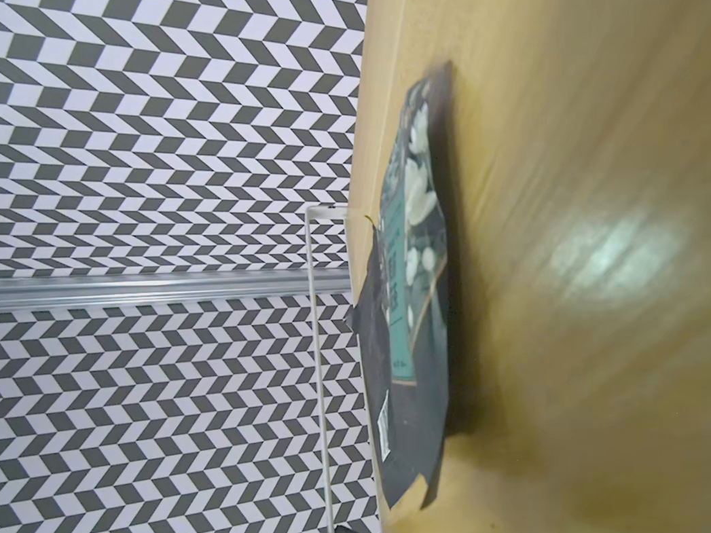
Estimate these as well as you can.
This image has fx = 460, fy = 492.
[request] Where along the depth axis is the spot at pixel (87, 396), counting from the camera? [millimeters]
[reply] Roughly 713 millimeters from the viewpoint.
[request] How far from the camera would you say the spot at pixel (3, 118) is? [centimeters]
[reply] 51.5 centimeters.
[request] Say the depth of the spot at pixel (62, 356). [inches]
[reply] Its depth is about 28.9 inches.
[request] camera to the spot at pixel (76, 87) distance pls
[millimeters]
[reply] Roughly 490 millimeters.
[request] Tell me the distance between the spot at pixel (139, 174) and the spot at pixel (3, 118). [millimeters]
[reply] Looks like 114 millimeters.
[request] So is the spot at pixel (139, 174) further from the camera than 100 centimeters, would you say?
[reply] No
